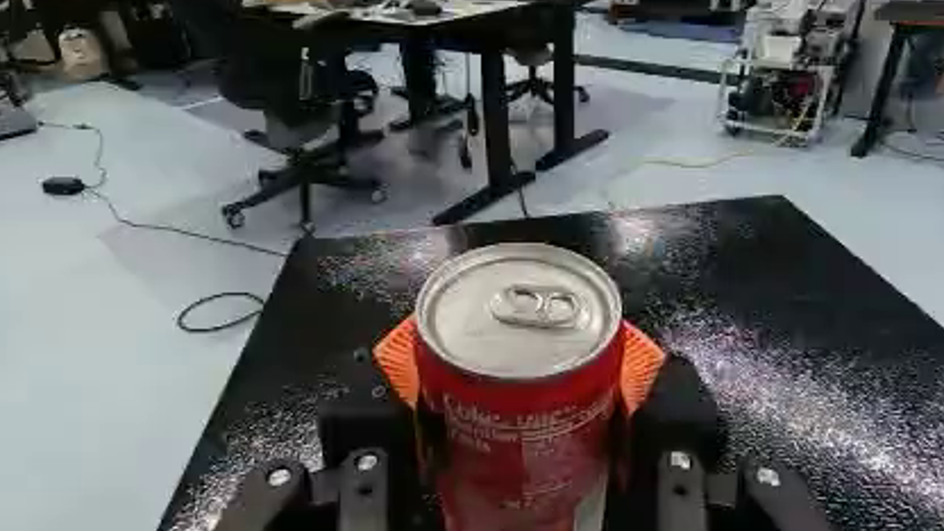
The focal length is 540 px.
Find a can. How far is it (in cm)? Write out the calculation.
Location: (516, 346)
Endpoints: (443, 417), (611, 417)
Size in pixels = 611 - 443 = 168 px
Actual size ≈ 4.4 cm
Distance = focal length · actual size / size in pixels = 540 · 4.4 / 168 = 14.1 cm
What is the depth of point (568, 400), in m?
0.133
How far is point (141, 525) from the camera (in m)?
1.094
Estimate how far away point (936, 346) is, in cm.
34.1
